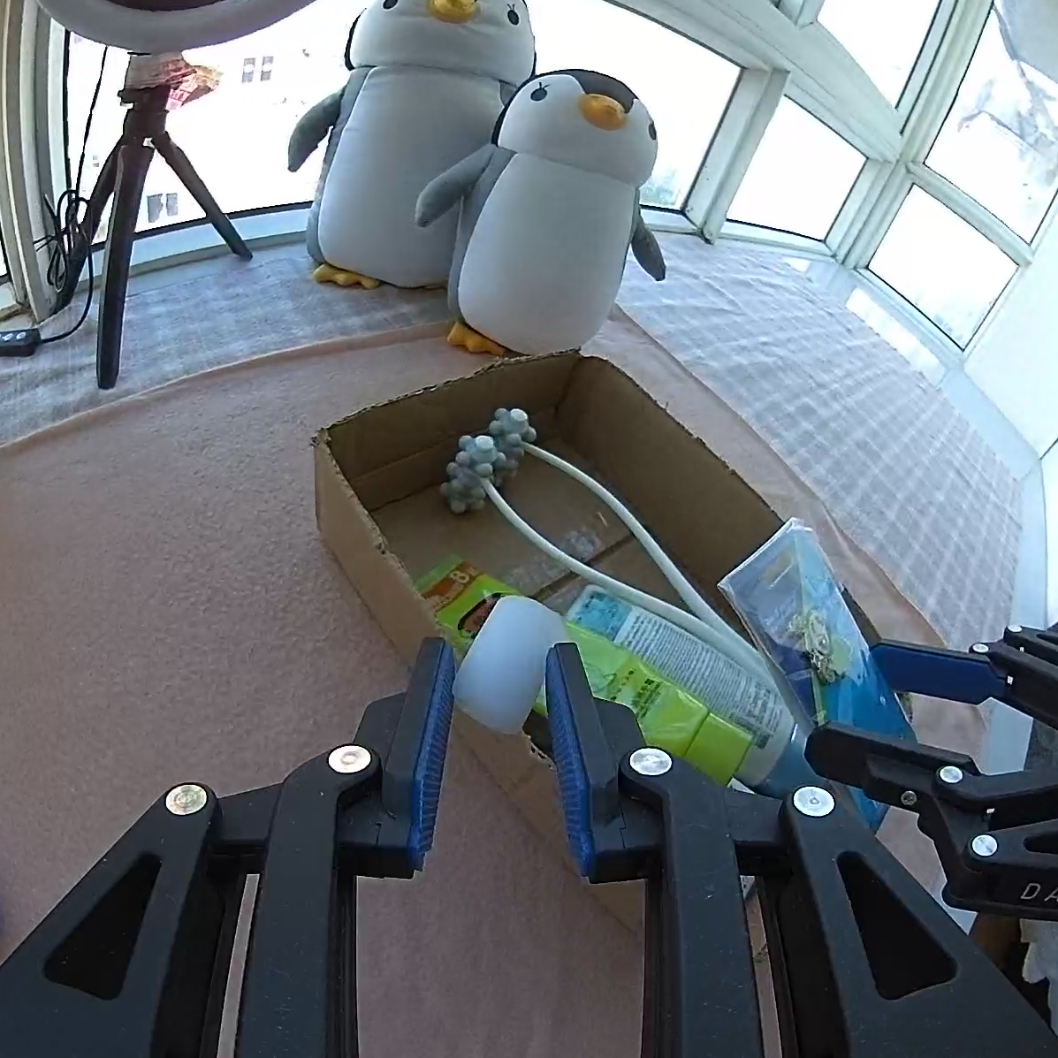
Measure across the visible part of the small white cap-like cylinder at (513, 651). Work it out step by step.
Actual size ≈ 3.2 cm
Edge pixels: (477, 721), (539, 604)
Size in the image = √((539 − 477)² + (721 − 604)²) = 132 px
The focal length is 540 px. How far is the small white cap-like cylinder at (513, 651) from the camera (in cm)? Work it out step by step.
Distance from the camera = focal length × actual size ÷ size in the image = 540 × 3.2 ÷ 132 = 13.1 cm
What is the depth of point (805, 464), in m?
0.41
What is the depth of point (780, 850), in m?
0.06
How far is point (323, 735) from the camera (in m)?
0.20
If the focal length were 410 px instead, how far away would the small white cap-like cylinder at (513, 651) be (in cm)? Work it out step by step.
Distance from the camera = focal length × actual size ÷ size in the image = 410 × 3.2 ÷ 132 = 9.9 cm
